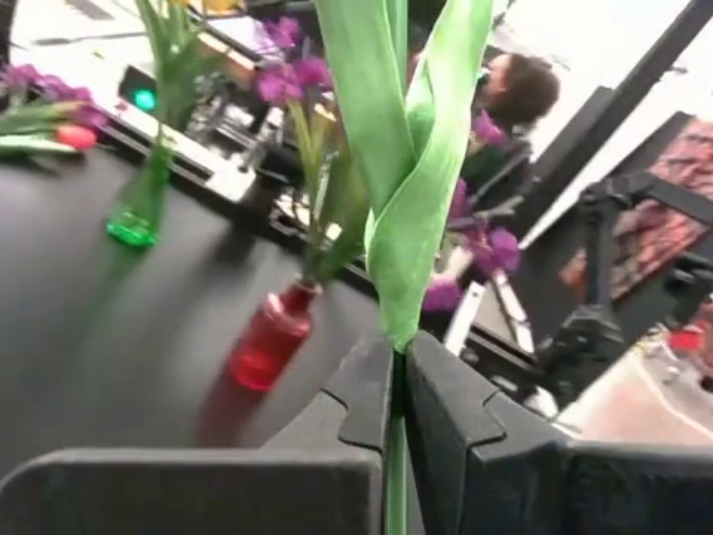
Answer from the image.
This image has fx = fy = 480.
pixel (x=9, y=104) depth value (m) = 0.65
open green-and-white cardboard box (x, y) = Not in frame
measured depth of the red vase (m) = 0.47
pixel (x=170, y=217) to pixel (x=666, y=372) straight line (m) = 5.11
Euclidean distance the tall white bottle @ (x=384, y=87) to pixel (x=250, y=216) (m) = Not in this picture
